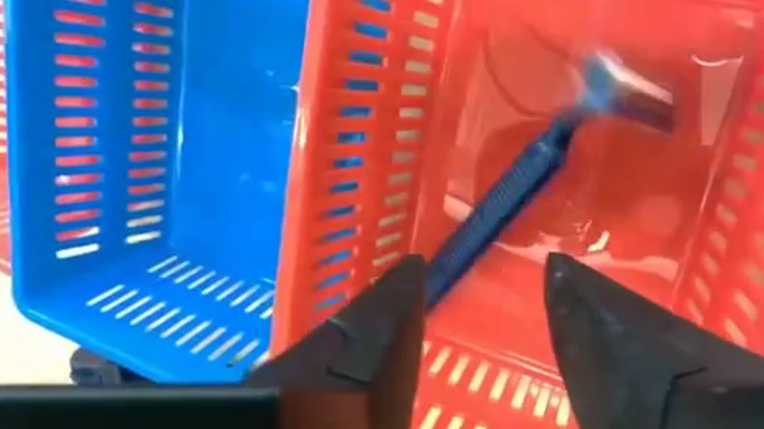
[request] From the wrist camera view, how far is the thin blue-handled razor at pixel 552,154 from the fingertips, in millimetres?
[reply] 57 millimetres
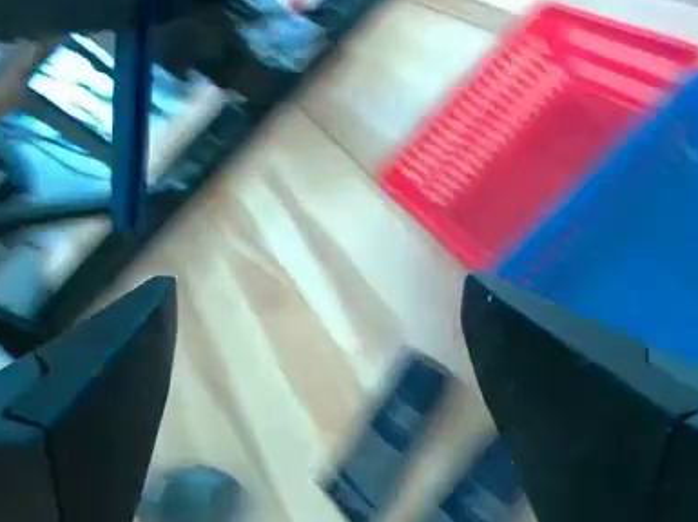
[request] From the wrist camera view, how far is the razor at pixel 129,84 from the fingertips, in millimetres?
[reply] 92 millimetres
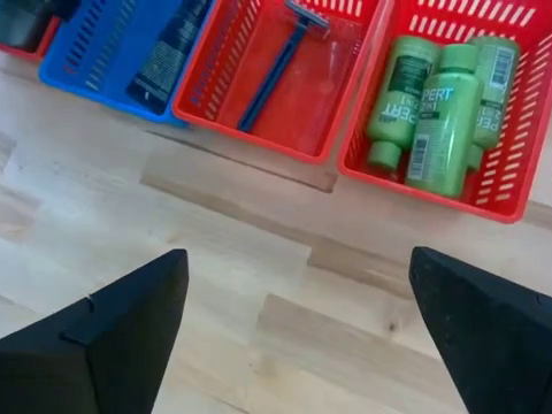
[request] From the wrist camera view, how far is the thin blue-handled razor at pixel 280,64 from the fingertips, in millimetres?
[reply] 236 millimetres
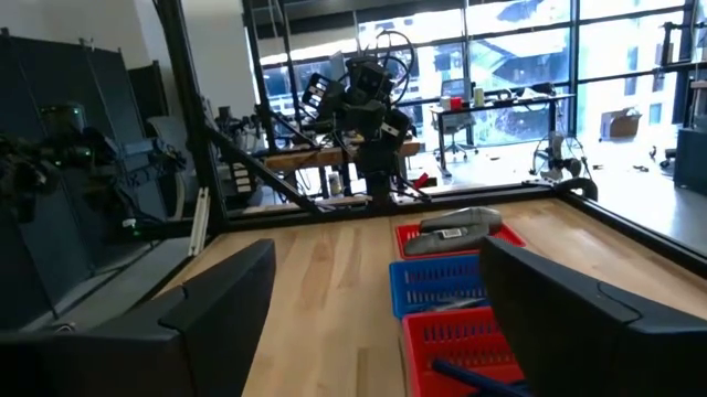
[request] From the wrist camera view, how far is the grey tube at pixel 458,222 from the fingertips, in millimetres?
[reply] 405 millimetres
